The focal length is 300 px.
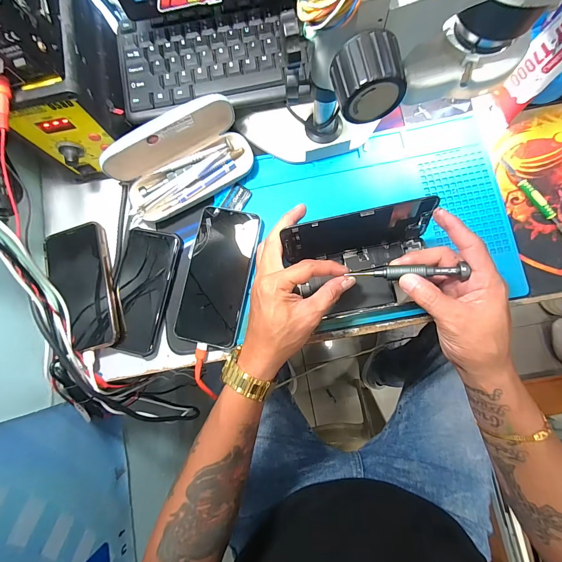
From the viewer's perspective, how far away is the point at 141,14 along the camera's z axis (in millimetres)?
321

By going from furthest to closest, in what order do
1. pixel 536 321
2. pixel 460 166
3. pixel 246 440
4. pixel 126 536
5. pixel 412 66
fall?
pixel 536 321 → pixel 126 536 → pixel 460 166 → pixel 246 440 → pixel 412 66

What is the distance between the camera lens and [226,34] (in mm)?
356

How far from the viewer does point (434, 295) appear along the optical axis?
0.882 feet

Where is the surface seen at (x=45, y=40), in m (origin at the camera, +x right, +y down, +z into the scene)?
(-0.199, -0.203, 0.256)

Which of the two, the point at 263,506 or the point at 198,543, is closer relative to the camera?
the point at 198,543

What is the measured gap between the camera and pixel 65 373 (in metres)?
0.334

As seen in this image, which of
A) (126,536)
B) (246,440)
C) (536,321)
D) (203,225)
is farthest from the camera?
(536,321)

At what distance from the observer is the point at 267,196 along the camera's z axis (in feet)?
1.272

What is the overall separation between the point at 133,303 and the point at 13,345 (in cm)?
14.5

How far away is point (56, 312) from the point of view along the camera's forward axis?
319 millimetres

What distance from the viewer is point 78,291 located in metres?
0.407

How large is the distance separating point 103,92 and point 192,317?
1.935 ft

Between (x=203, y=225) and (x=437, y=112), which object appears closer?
(x=437, y=112)

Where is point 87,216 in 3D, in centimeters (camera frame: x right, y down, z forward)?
(-26.0, -8.6, 40.7)

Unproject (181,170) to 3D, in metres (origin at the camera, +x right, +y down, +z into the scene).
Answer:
(-0.124, -0.138, 0.379)

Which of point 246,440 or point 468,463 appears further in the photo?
point 468,463

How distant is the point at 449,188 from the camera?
36.6 cm

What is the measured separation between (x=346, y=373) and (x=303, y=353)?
15.9 cm

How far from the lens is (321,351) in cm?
106.1

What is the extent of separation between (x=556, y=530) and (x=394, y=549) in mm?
170

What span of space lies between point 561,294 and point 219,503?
0.435 meters

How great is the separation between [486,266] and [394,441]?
37.1 centimetres
